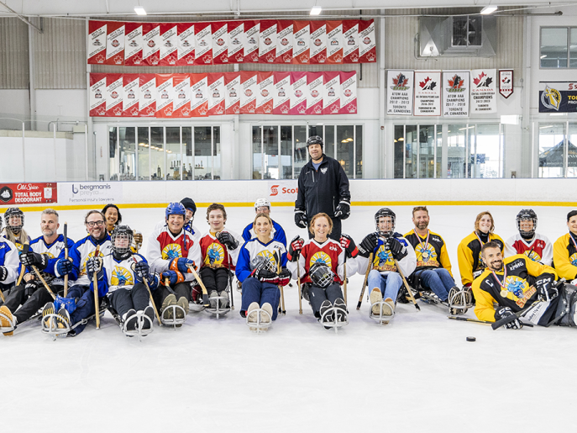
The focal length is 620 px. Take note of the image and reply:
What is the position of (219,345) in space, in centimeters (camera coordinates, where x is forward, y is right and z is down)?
(391, -44, 82)

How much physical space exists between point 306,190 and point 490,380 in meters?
2.93

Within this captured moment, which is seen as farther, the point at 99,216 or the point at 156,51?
the point at 156,51

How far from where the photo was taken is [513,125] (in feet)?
59.5

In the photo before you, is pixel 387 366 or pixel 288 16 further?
pixel 288 16

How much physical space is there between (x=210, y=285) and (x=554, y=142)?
53.6ft

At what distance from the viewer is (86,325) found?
4.33 metres

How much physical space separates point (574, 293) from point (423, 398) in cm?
188

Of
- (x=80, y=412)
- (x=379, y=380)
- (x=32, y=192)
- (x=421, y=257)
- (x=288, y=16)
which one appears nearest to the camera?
(x=80, y=412)

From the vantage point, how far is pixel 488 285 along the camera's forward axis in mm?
4397

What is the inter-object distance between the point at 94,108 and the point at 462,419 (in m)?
18.2

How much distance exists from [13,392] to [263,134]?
55.2ft

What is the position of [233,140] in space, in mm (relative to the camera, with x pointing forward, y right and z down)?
(19356, -1756, -2372)

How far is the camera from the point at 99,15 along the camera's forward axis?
15.3 m

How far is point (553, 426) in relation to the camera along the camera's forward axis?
2.67 m

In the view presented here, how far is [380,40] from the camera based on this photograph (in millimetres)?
19377

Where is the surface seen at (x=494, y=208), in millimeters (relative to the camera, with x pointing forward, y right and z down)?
(15658, 5086, -204)

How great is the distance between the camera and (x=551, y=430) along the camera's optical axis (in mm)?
2626

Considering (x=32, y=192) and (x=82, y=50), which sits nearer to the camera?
(x=32, y=192)

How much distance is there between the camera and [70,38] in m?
19.2

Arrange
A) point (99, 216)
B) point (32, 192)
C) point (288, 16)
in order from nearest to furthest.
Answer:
point (99, 216), point (32, 192), point (288, 16)

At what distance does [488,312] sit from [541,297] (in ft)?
1.18

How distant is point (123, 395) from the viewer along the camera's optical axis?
9.76 feet
